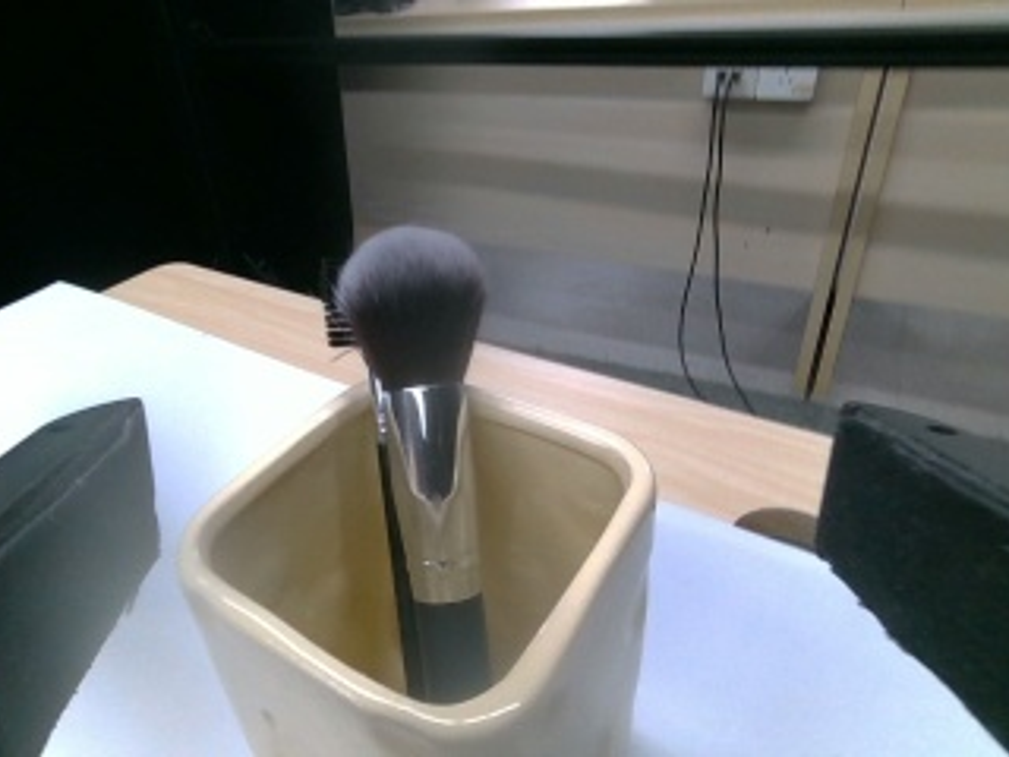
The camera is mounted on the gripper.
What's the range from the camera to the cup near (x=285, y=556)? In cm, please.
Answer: 16.7cm
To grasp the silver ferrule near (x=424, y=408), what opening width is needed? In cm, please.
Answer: 1.8cm
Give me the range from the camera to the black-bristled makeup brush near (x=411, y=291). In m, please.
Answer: 0.152m
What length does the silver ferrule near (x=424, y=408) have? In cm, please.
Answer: 5.0cm
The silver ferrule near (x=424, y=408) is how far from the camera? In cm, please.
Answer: 15.6cm
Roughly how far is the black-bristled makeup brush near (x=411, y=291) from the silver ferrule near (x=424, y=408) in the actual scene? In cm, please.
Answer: 2.7cm
